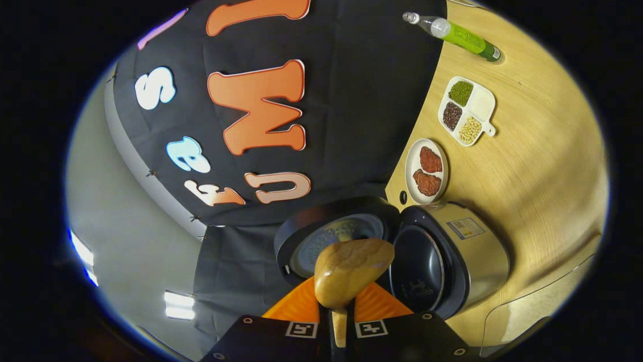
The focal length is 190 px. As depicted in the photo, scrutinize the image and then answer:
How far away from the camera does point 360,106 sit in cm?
54.6

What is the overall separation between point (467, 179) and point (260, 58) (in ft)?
2.17

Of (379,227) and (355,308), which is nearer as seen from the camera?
(355,308)

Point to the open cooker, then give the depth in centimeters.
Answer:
[452,260], 18.1 centimeters

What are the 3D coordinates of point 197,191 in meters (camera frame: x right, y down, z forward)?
(-0.740, 0.060, 0.904)

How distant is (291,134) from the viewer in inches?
25.20

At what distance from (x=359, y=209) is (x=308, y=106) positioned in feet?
1.44

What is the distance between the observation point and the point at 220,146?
0.66m

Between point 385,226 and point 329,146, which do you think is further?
point 329,146

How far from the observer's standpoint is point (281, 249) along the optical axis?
0.26 meters

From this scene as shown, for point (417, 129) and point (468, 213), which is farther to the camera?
point (417, 129)

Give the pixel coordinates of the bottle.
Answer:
(458, 33)

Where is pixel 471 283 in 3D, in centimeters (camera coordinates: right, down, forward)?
(18.6, 14.3, 13.4)

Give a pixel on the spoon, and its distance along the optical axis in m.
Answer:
(352, 271), 0.079 m

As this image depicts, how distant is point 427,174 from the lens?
495mm

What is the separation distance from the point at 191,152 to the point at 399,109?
2.847ft

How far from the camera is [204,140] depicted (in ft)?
2.05

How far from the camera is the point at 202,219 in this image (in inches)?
46.65

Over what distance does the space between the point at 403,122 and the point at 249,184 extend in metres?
0.76

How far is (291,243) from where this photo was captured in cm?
25.7
